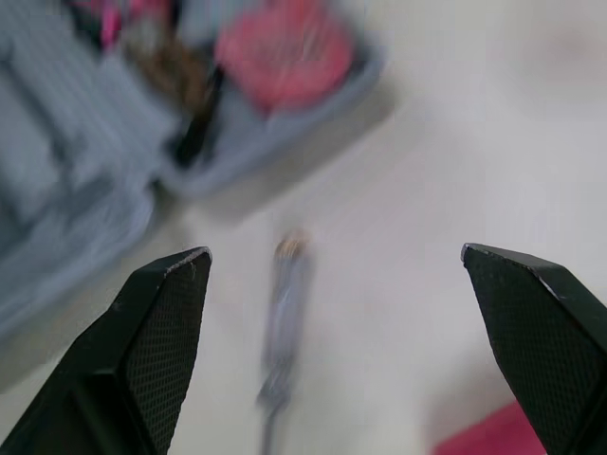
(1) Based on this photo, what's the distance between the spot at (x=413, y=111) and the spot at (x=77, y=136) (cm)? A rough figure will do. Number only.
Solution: 16
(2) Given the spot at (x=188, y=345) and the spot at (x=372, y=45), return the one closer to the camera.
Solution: spot at (x=188, y=345)
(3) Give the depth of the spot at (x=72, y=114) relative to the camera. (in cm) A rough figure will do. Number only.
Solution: 16
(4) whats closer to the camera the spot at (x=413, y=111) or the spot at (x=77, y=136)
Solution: spot at (x=77, y=136)
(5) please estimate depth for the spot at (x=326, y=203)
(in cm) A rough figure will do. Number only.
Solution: 17
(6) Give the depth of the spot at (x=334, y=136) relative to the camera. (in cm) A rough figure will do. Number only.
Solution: 18
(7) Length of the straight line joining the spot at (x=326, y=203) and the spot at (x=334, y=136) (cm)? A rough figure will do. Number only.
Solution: 3
